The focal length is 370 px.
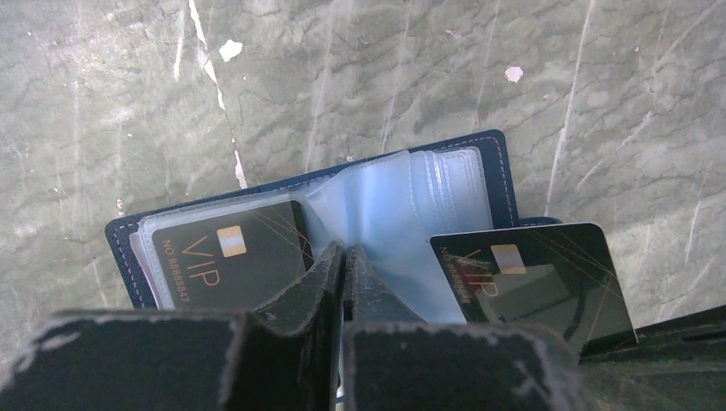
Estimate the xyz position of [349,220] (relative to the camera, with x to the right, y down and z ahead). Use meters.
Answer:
(-0.005, 0.005, 0.141)

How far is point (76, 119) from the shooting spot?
0.447ft

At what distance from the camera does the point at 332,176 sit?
0.145 metres

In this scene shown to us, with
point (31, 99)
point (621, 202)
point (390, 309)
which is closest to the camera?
point (390, 309)

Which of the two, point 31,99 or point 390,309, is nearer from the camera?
point 390,309

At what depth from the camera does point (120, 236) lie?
145mm

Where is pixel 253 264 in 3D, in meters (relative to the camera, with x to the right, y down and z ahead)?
(-0.041, 0.021, 0.139)

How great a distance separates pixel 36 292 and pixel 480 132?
0.191m

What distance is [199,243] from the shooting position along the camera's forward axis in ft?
0.439

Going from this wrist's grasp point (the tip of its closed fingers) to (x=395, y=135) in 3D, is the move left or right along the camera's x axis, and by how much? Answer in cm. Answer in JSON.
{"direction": "right", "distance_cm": 2.0}

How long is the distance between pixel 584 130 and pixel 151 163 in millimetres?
179

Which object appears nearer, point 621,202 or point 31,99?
point 31,99

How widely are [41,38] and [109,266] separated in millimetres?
87

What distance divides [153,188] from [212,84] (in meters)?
0.047

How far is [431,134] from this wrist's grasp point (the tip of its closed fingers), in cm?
5.9

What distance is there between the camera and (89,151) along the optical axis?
13.9 centimetres

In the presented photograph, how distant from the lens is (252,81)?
0.141m

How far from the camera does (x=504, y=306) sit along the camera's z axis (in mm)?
126

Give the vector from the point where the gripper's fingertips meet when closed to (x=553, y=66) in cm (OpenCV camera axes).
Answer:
(8.6, -7.6, 0.3)

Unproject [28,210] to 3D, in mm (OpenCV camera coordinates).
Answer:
(-128, 1, 140)

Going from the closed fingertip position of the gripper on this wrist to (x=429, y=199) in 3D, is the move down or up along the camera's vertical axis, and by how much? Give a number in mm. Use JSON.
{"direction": "up", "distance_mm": 21}

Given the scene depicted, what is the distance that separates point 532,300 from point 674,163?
111mm

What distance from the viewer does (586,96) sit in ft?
0.512

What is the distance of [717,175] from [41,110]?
28.5 centimetres

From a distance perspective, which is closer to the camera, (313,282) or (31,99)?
(313,282)

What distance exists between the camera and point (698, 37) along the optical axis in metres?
0.157

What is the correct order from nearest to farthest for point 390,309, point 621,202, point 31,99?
point 390,309
point 31,99
point 621,202
